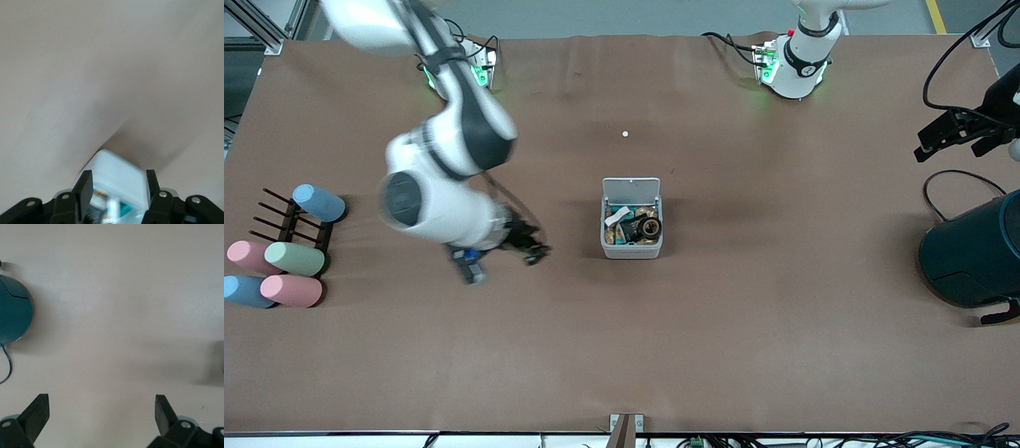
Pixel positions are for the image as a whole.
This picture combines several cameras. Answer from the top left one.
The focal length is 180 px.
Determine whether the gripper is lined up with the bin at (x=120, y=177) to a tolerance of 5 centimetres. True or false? false
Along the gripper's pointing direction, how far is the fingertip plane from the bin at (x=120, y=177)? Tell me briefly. About 23.9 centimetres, forward only.
